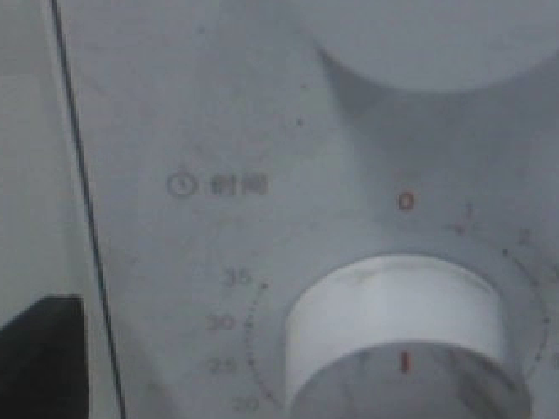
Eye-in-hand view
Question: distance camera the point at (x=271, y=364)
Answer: 14.4 cm or so.

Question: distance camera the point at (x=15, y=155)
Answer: 12.2 cm or so.

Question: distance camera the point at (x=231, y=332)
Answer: 14.1 cm or so.

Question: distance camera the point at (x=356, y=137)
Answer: 11.8 cm or so.

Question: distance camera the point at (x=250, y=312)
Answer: 13.8 cm or so.

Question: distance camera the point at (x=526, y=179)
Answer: 12.2 cm or so.

